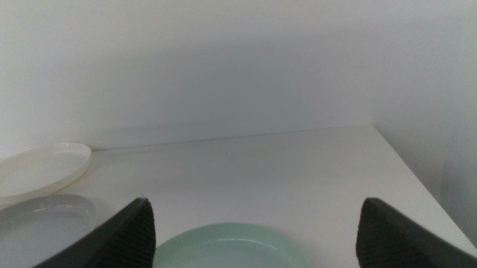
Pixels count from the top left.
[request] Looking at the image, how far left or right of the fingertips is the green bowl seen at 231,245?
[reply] left by 0.5 inches
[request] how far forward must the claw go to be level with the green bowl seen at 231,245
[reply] about 8.5 inches
